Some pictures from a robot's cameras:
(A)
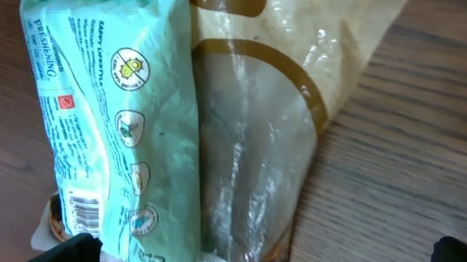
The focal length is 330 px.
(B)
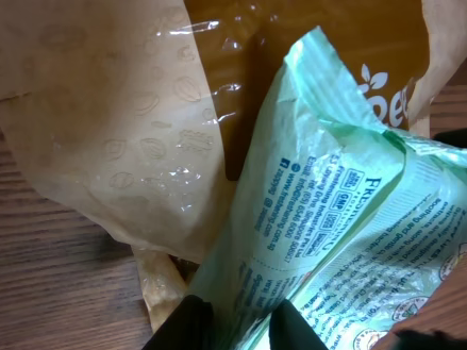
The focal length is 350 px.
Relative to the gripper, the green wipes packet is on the right.
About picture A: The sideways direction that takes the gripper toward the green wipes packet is left.
